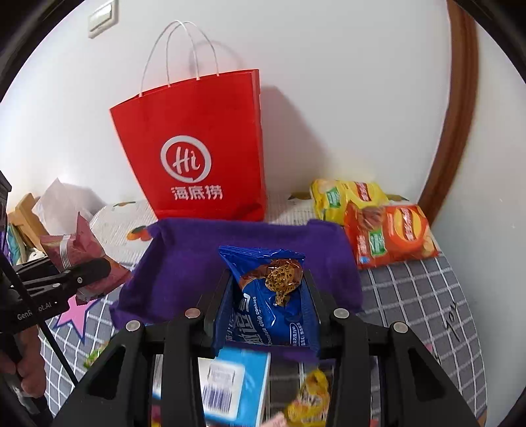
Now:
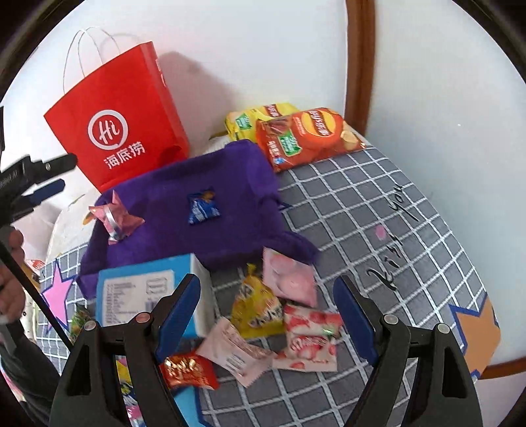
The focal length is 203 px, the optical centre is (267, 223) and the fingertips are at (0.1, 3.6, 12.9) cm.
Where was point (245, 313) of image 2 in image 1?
[303, 414]
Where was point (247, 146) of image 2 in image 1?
[335, 233]
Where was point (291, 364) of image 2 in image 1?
out of view
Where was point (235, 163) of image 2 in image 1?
[318, 246]
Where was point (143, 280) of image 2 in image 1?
[206, 363]
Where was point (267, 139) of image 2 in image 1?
[357, 231]
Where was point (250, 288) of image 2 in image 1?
[319, 399]
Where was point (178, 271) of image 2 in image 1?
[249, 370]
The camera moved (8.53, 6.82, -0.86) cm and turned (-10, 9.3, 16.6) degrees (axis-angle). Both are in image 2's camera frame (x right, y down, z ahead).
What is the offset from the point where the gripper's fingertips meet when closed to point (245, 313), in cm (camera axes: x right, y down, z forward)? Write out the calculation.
In image 1: (303, 414)
Lens distortion: too large to triangulate
Depth by eye ≈ 18.5 cm
Right of the camera ≈ -2.2 cm
Down from the camera ≈ 8.9 cm
From the fingertips = (right, down, depth) - fingertips = (-2.2, 8.9, 18.5) - (0.1, 3.6, 12.9) = (-2.3, 5.3, 5.6) cm
Would closing now pinch that exact spot? no
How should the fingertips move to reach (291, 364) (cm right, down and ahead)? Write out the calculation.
In image 1: out of view, so can't triangulate
Depth by eye ≈ 17.1 cm
Right of the camera ≈ 2.5 cm
Down from the camera ≈ 14.5 cm
From the fingertips = (right, down, depth) - fingertips = (2.5, 14.5, 17.1) - (0.1, 3.6, 12.9) = (2.4, 10.9, 4.2) cm
Would closing now pinch that exact spot? no
